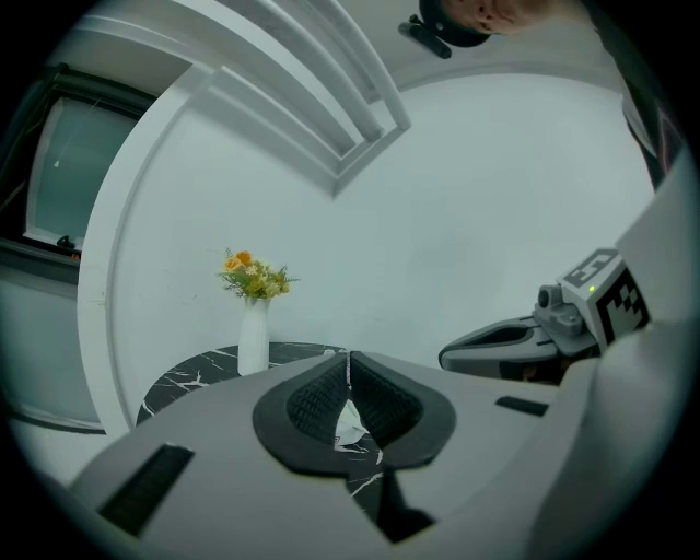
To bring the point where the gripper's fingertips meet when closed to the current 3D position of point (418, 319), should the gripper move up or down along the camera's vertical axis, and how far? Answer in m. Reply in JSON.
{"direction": "down", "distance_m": 0.123}

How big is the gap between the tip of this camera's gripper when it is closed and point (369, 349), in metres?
0.708

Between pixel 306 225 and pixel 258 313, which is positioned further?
pixel 306 225

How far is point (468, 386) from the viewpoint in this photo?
0.051 m

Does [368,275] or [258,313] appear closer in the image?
[258,313]

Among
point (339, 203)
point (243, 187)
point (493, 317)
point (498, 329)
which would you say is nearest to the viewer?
point (498, 329)

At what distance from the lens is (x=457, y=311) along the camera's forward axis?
55.4cm

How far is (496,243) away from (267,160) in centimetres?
105.6

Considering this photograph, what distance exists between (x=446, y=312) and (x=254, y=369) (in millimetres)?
685

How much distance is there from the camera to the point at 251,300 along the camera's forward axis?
41.7cm

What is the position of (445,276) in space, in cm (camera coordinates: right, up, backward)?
(38.1, 0.5, -60.0)

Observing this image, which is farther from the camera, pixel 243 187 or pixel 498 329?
pixel 243 187

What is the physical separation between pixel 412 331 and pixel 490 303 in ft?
1.054

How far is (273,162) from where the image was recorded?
67.8 cm

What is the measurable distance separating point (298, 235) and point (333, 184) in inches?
19.43

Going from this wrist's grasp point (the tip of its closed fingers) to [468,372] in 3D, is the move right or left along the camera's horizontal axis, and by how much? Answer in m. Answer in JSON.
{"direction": "right", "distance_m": 0.094}

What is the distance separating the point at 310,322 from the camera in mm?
915

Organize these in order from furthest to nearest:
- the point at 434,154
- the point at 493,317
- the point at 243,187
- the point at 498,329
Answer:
the point at 434,154
the point at 243,187
the point at 493,317
the point at 498,329

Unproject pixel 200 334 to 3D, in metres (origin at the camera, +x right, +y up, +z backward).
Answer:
(-0.549, -0.210, -0.469)

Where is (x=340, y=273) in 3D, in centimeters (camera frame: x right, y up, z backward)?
(-4.9, 1.9, -91.3)

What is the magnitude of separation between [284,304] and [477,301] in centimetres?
83.5

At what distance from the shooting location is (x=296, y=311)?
2.755ft

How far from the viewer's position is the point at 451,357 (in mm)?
127

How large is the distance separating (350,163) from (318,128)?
32.4 cm

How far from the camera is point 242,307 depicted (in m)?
0.612

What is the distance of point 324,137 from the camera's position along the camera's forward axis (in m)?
0.927

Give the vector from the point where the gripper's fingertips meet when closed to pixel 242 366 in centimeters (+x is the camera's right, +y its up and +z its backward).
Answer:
(-31.6, -20.5, -28.2)
